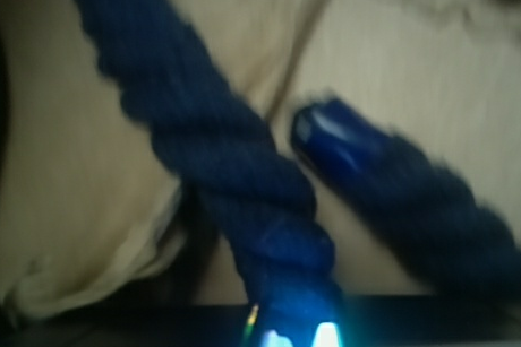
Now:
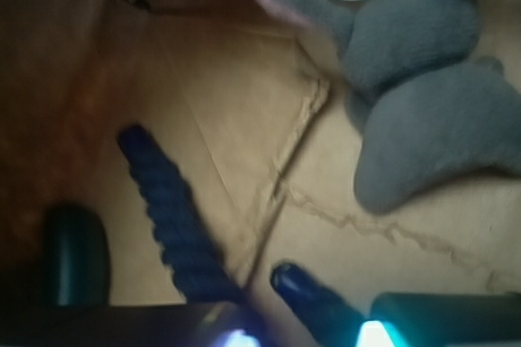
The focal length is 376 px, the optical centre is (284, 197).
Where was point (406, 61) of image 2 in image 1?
out of view
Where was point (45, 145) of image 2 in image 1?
out of view
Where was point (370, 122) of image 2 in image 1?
out of view
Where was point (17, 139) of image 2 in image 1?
out of view
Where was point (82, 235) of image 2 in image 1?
out of view
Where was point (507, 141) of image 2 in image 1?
out of view
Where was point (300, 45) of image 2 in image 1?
out of view
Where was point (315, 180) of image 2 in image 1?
out of view
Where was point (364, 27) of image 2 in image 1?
out of view
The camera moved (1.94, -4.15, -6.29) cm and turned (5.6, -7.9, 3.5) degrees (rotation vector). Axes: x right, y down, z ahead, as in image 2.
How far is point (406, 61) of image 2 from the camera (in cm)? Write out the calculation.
Same point in image 1: out of view, so can't triangulate
Depth by eye ~ 9.7 cm
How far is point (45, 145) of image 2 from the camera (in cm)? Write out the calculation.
Same point in image 1: out of view, so can't triangulate
Depth by eye ~ 15.7 cm
